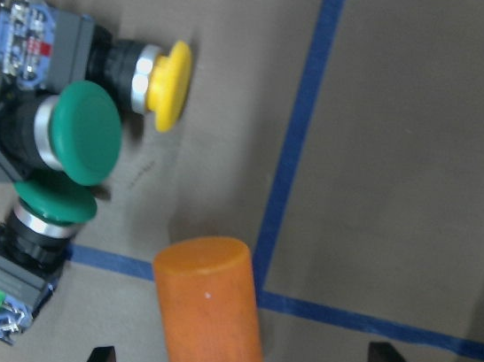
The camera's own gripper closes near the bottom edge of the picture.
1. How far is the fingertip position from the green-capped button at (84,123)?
It measures 10.6 cm.
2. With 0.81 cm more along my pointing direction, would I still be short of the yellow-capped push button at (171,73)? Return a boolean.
true
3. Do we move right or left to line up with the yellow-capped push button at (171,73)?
Left.
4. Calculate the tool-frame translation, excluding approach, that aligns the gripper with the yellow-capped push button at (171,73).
You'd move 2.7 cm to the left and 11.1 cm up.
